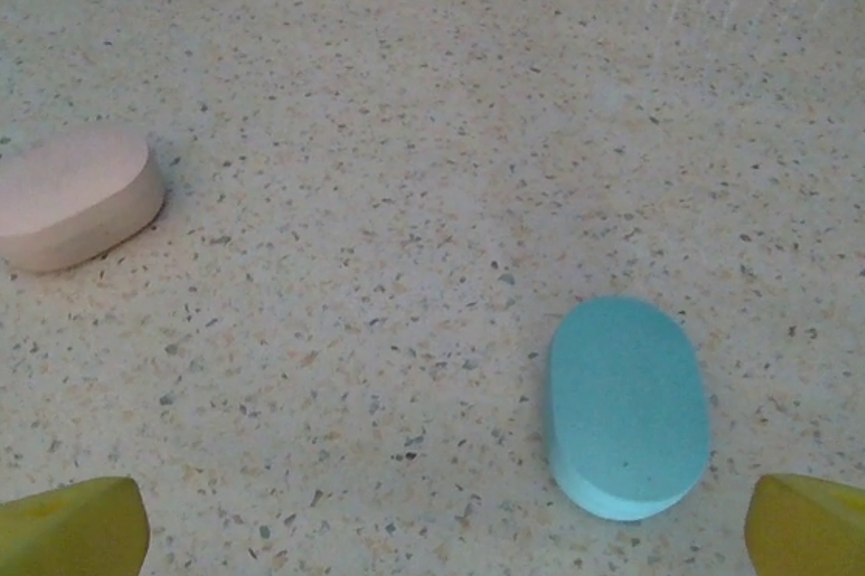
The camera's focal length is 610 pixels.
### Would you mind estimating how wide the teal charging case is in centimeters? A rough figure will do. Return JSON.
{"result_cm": 4}

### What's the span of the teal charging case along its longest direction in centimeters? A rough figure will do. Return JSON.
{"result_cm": 6}

